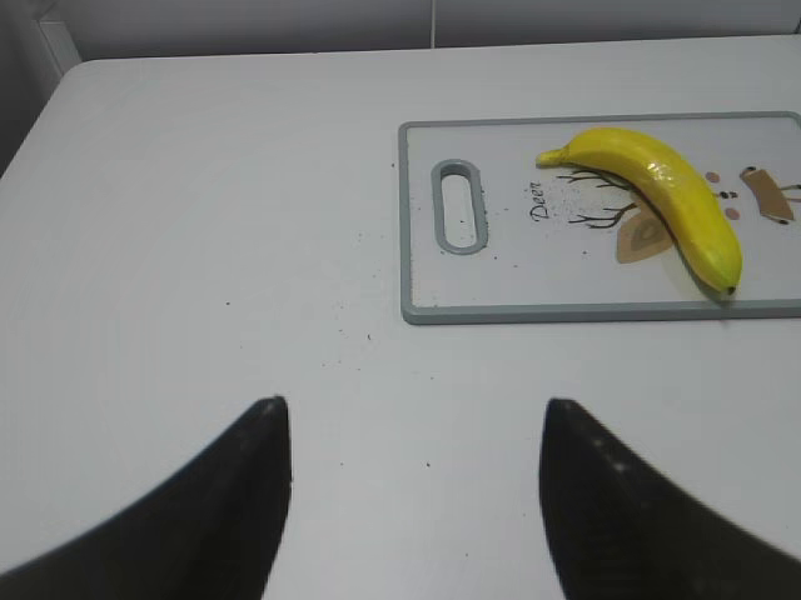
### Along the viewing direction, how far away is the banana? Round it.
Looks like 46 cm.

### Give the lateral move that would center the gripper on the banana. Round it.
About 19 cm to the right, I think.

